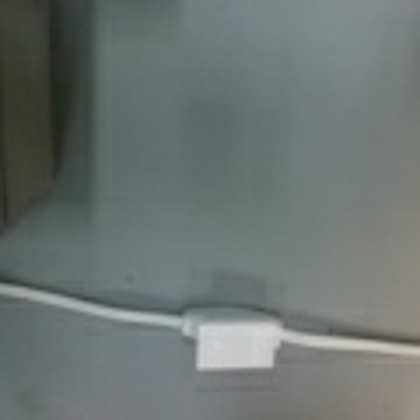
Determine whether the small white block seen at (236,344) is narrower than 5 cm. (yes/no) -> Yes.
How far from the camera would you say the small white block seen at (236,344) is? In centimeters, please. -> Looks like 29.6 cm.
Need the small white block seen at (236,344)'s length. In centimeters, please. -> It measures roughly 4.9 cm.
